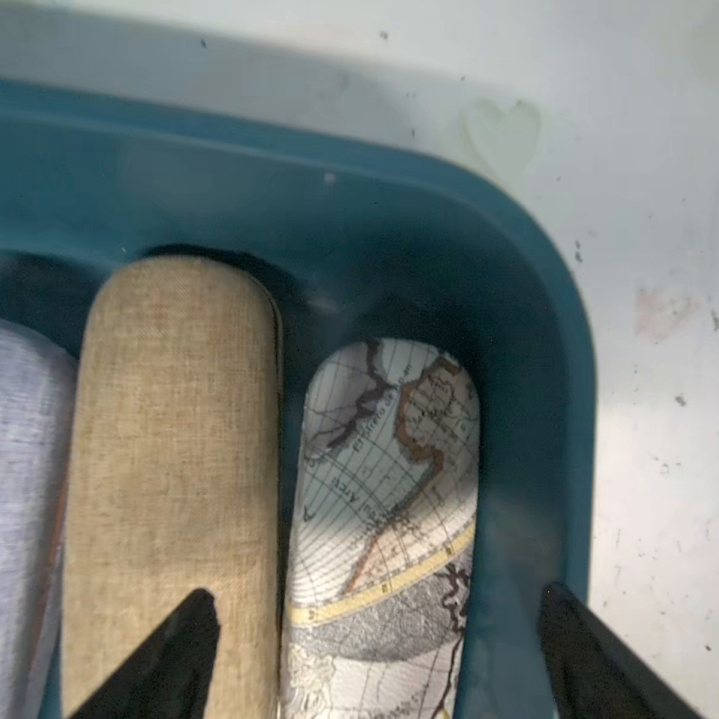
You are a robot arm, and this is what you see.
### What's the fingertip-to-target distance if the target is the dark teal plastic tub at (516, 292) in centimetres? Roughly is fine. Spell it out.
Eight centimetres

